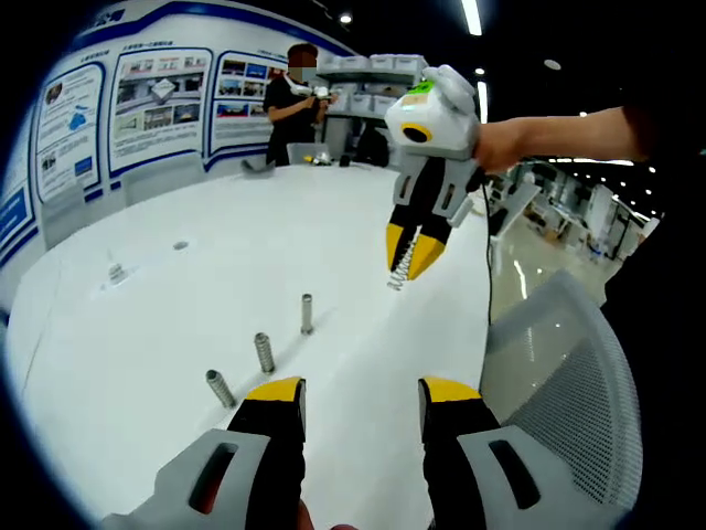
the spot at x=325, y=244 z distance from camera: 491 mm
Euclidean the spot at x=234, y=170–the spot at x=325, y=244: 2193 mm
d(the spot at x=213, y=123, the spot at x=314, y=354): 2322 mm
